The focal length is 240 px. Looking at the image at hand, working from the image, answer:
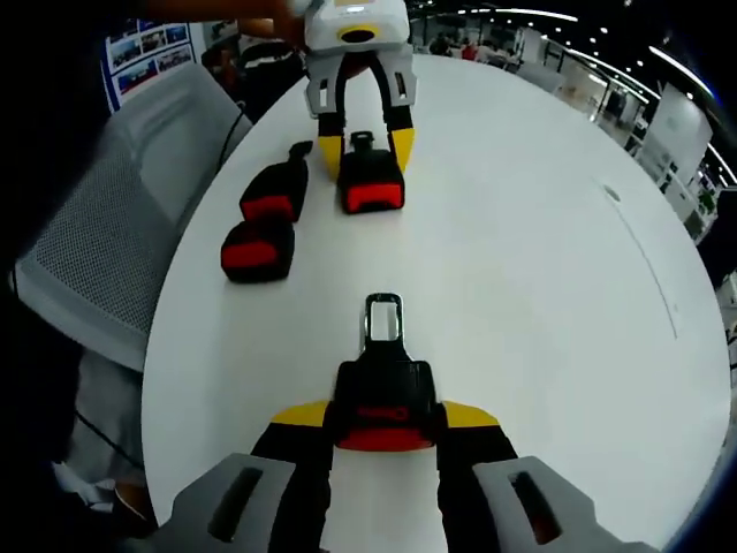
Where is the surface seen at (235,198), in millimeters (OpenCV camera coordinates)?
(-155, -96, 227)

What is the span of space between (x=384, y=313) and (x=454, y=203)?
129mm

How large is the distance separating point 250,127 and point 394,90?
340 millimetres

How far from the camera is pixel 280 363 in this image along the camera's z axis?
0.463 feet

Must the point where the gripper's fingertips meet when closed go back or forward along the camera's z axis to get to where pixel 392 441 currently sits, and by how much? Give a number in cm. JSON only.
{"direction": "back", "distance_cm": 3.0}

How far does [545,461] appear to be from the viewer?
0.100m

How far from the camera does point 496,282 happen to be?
167mm

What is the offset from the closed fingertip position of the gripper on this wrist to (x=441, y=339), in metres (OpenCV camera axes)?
(0.037, -0.028, 0.022)

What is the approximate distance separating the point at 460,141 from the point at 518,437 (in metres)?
0.340

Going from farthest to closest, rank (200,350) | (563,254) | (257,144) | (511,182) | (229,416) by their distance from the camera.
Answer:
(257,144) > (511,182) > (563,254) > (200,350) > (229,416)

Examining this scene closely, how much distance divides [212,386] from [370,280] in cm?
13.7

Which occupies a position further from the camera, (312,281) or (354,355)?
(312,281)

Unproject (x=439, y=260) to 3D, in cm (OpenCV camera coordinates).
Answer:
(4.7, -1.8, 17.8)

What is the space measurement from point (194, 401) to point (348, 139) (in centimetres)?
32.8

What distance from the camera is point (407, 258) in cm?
17.9

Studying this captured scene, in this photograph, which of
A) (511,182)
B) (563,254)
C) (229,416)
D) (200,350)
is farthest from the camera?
(511,182)

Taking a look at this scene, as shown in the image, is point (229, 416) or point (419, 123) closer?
point (229, 416)

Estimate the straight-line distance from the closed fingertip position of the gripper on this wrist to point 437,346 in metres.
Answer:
0.046

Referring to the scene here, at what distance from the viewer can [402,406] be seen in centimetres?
10.3

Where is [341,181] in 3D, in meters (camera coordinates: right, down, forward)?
(-0.030, -0.090, 0.198)

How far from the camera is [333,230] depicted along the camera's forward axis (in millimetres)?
194

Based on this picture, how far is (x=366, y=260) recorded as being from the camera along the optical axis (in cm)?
17.9

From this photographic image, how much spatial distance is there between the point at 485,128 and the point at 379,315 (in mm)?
367

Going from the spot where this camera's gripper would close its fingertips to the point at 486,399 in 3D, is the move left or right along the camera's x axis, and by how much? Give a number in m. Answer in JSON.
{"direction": "right", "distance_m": 0.063}

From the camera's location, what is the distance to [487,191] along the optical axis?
0.221 meters

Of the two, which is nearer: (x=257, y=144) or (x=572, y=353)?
(x=572, y=353)

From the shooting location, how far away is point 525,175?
0.802 feet
